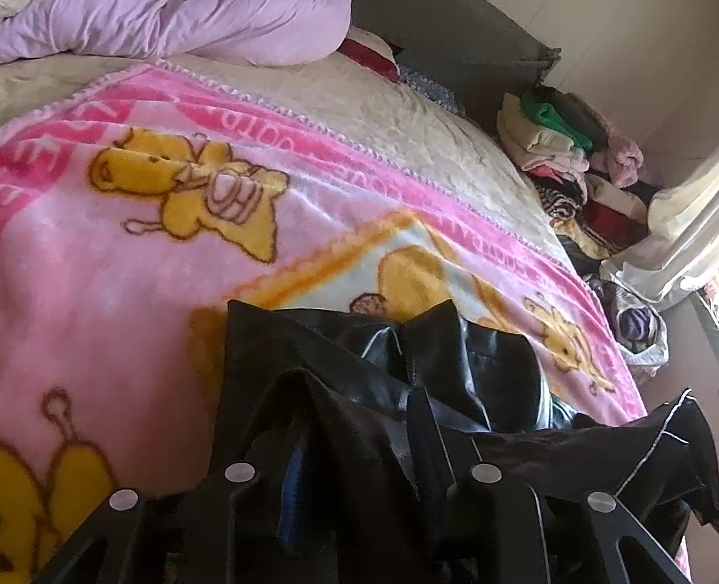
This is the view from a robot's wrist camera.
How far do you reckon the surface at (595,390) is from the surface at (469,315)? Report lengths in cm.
24.5 centimetres.
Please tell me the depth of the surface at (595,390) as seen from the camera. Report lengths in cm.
47.8 centimetres.
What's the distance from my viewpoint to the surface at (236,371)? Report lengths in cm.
21.5 centimetres.
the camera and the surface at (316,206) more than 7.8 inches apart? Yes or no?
Yes.
